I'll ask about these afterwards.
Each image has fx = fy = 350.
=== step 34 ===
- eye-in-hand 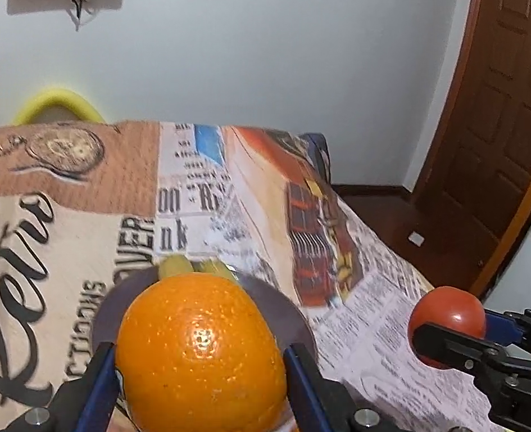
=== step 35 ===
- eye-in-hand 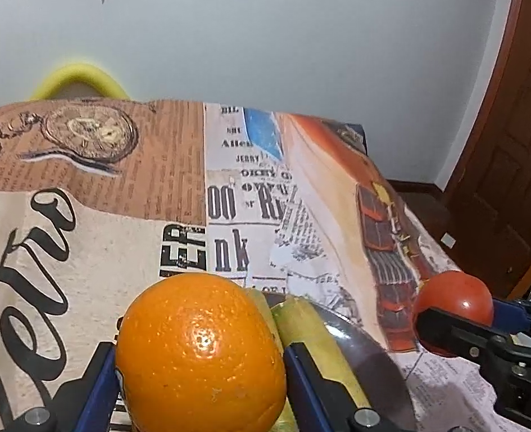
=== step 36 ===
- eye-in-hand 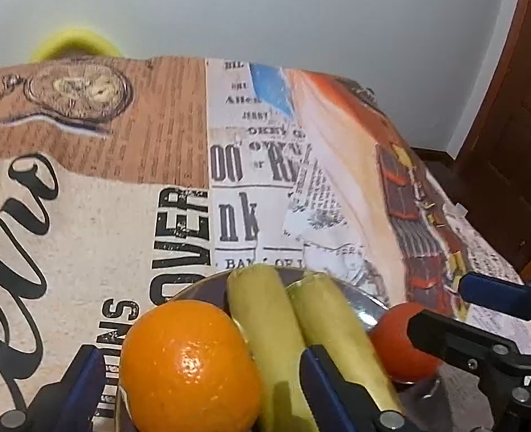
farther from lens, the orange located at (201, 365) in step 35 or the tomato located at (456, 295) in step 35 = tomato
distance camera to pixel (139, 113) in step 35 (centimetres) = 46.0
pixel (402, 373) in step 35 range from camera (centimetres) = 25.3
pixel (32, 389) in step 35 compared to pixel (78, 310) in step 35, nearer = pixel (32, 389) in step 35
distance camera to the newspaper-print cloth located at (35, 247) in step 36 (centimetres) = 19.6
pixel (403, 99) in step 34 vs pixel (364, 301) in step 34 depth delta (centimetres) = 148.4
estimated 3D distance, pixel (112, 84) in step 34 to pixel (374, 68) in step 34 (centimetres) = 127.8
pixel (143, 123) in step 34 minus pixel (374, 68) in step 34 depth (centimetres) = -103.2
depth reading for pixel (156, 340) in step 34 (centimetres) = 9.1
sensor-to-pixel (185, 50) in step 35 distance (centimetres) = 109.3
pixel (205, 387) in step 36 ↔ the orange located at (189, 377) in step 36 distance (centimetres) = 0.7
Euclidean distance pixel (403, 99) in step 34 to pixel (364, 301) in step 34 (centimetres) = 183.1
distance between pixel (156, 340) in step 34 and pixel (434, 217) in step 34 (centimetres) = 230.1
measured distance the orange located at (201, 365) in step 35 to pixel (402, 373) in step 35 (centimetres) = 23.0
